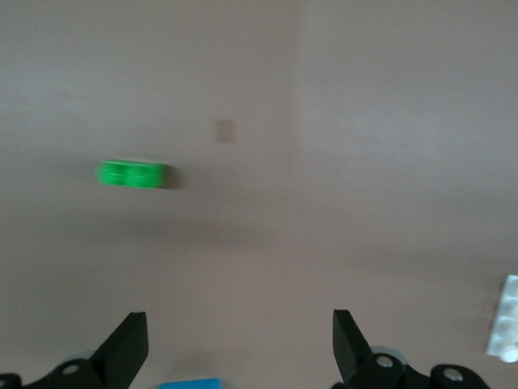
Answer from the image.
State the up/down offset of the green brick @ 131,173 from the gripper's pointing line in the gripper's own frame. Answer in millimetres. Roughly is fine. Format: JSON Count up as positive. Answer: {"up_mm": 72}
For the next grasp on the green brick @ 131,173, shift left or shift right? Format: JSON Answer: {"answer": "left"}
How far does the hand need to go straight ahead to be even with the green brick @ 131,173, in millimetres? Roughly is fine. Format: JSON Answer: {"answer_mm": 230}
